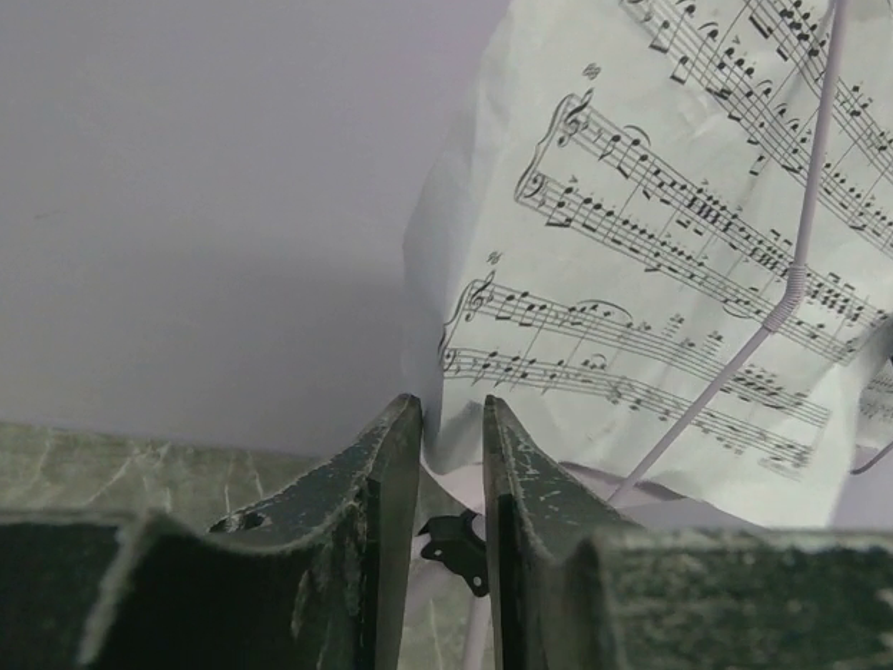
hand lateral shift for the page near x=601, y=228 - right by 3.8 cm
fingertip advance needed to reach the page near x=601, y=228 - 4.1 cm
